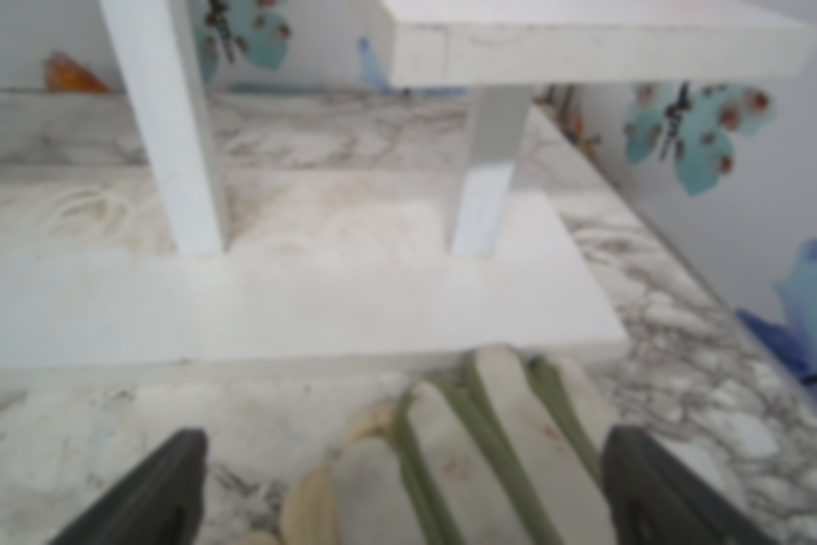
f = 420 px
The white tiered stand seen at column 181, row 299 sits 169 mm from the gripper's fingertips.
